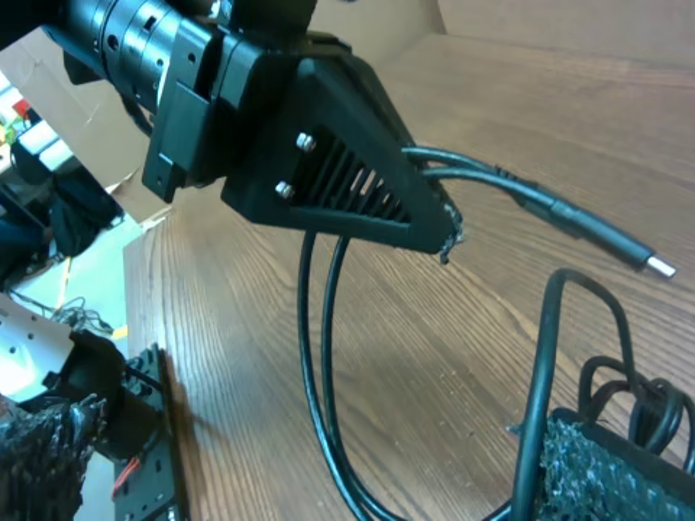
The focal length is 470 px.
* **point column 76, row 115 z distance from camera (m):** 0.81
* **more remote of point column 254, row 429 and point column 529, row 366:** point column 254, row 429
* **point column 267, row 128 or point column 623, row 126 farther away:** point column 623, row 126
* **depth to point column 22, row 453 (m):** 0.07
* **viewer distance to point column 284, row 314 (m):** 0.59
